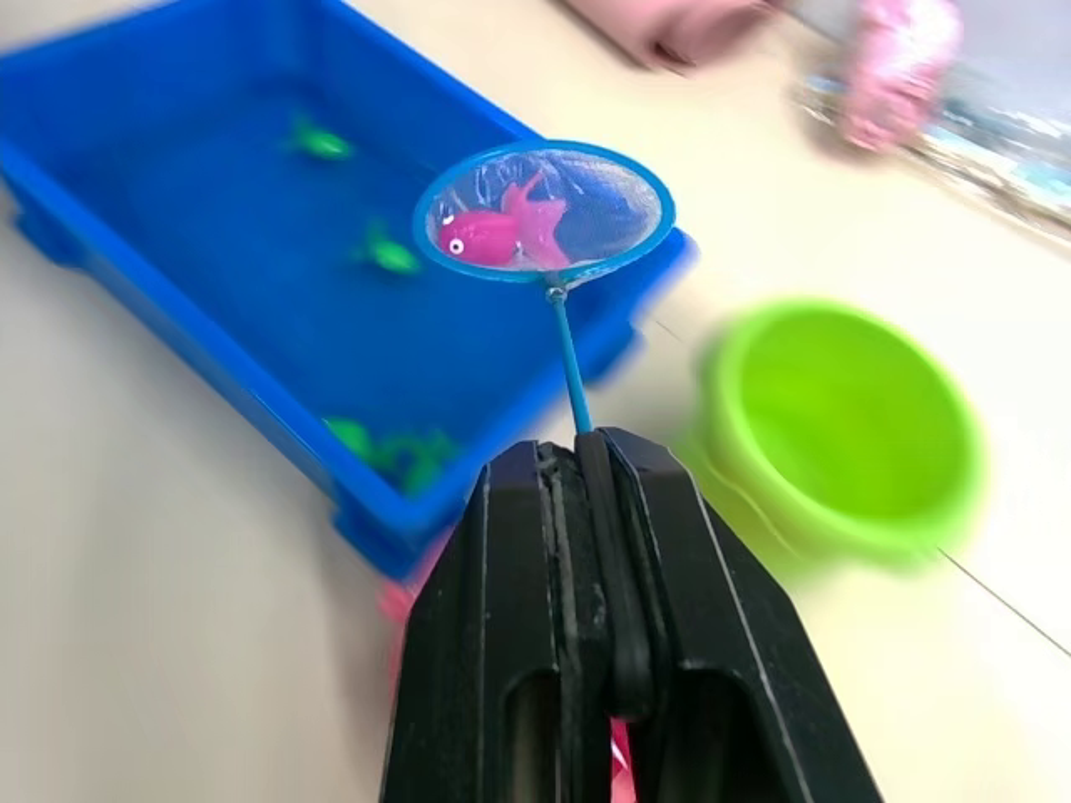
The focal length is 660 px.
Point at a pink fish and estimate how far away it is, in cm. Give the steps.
Position in the image: (477, 238)
Opposite edges: (439, 233), (559, 220)
Size in the image = √((559 − 439)² + (233 − 220)²) = 121 px
Real size ≈ 3.8 cm
Distance = focal length × real size ÷ size in the image = 660 × 3.8 ÷ 121 = 20.7 cm
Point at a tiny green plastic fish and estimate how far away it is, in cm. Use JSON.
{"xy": [313, 141], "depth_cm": 38.0}
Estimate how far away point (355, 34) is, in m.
0.37
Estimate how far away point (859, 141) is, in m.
0.49
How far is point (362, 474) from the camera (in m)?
0.23
